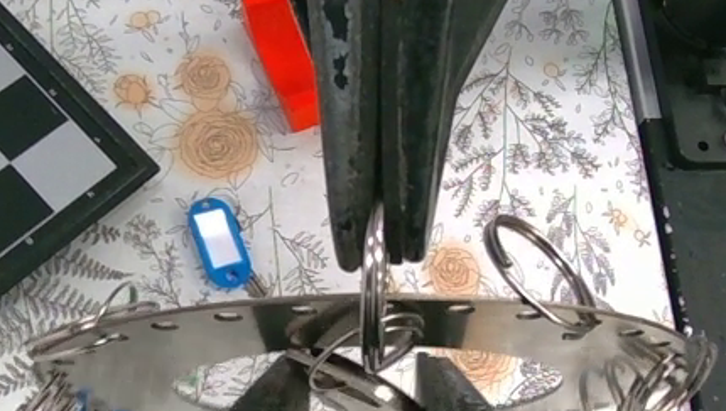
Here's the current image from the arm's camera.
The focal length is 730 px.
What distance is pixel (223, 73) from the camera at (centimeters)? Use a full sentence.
Looking through the camera, pixel (223, 73) is about 41.1 cm away.
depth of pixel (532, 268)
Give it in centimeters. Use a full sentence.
Pixel (532, 268) is at a depth of 37.7 cm.
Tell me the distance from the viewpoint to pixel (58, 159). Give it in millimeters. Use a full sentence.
Looking through the camera, pixel (58, 159) is about 361 mm away.
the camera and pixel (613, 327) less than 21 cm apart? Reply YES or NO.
YES
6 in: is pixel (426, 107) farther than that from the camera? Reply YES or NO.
NO
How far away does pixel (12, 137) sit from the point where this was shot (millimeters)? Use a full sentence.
The camera is separated from pixel (12, 137) by 364 mm.
